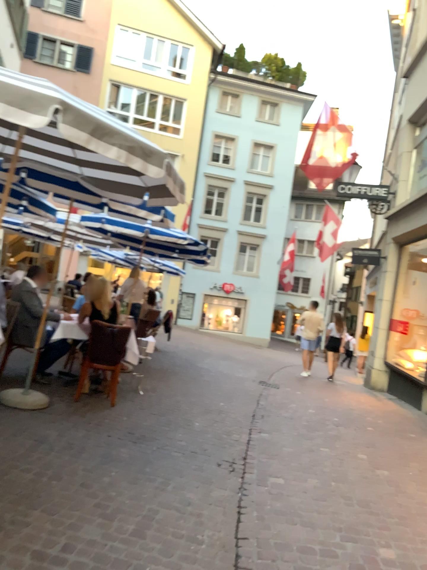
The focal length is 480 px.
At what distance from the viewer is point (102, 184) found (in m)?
3.69

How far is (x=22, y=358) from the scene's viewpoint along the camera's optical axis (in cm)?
467

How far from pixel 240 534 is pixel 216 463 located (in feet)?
3.54

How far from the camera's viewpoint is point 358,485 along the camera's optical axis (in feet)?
12.5

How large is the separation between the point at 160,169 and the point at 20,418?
9.31 ft

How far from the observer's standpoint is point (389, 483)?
3957mm

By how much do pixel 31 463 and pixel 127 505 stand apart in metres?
0.81

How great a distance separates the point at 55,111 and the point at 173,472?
2.69m

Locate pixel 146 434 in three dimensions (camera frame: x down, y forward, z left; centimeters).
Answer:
(140, 428, 59)

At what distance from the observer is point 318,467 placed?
412 cm

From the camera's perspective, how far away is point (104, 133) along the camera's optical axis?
6.91 ft

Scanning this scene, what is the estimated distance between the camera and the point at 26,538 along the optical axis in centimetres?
236

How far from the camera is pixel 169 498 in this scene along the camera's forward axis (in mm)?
3104

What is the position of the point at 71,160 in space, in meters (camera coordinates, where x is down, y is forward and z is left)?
(-0.89, 3.60, 1.07)

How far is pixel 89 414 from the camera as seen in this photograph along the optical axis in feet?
14.9

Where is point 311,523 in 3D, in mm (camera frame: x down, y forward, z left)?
(1571, 3064, -635)
